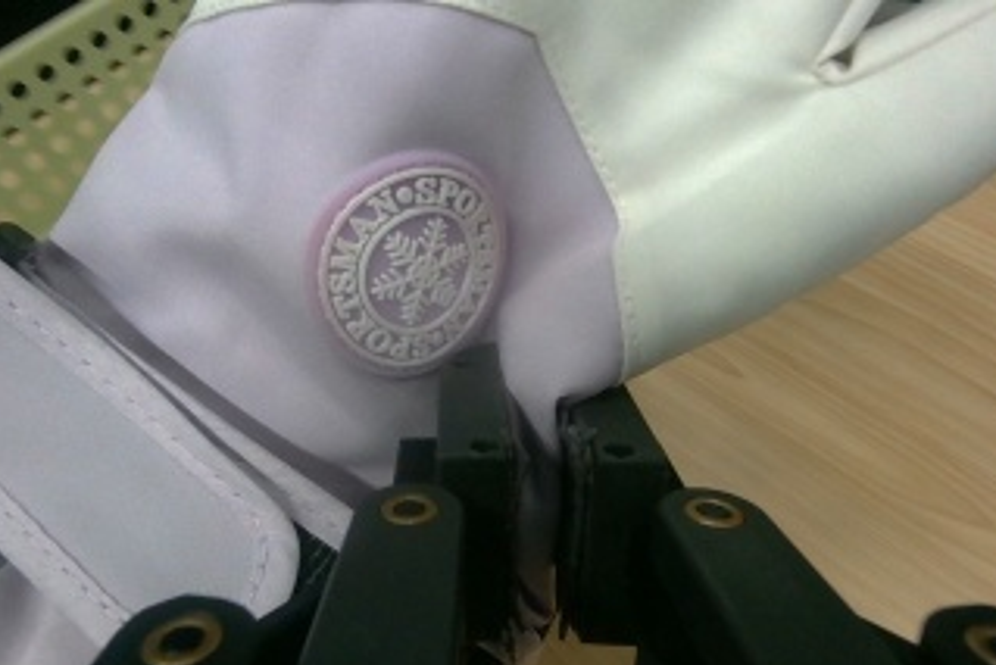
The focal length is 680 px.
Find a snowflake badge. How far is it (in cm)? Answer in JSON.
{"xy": [407, 245], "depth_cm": 8.9}
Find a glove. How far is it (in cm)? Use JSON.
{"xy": [404, 179], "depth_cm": 8.4}
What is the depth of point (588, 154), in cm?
8.6
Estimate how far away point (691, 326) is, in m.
0.091
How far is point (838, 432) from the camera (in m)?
0.262
